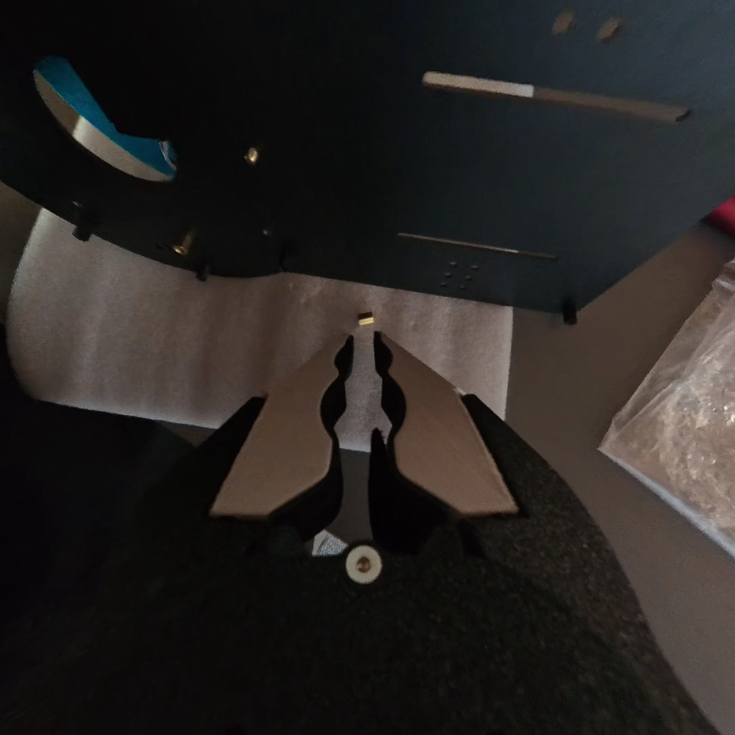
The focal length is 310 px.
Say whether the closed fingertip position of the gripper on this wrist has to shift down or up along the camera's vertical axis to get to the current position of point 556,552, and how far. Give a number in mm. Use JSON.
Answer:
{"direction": "down", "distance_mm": 49}

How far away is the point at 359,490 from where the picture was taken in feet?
0.523

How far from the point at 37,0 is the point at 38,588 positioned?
0.232 m

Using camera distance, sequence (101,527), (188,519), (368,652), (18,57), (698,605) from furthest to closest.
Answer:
1. (101,527)
2. (698,605)
3. (18,57)
4. (188,519)
5. (368,652)

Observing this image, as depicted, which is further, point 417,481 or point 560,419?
point 560,419

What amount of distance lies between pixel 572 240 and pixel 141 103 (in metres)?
0.158

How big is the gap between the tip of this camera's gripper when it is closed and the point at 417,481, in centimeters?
9.3

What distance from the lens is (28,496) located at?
168mm

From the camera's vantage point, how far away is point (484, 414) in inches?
3.47

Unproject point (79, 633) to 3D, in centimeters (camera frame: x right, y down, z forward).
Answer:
(-14.5, 13.4, 15.5)

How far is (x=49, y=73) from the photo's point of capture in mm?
97

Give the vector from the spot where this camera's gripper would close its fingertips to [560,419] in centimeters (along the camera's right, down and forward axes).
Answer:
(9.9, 4.2, 0.5)

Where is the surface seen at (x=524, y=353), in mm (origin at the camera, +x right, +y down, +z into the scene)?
(83, -8, 163)

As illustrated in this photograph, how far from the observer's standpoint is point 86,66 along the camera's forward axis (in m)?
0.090

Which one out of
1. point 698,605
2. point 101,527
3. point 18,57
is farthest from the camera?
point 101,527

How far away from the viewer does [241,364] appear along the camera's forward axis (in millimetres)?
170

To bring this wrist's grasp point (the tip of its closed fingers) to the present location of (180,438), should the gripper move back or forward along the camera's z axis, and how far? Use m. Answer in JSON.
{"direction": "forward", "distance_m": 0.023}

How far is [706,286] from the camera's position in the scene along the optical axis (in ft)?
0.528

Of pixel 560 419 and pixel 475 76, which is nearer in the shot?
pixel 475 76

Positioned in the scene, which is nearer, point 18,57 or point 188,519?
point 188,519

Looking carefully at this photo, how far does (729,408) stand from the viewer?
0.149 metres

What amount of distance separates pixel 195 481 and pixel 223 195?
11.4 centimetres

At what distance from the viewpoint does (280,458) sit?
0.075m

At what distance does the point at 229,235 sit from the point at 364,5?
10.4 centimetres

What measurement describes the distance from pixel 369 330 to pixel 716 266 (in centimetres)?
18.5

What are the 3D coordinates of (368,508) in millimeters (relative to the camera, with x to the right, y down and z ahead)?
(0, 72, 157)
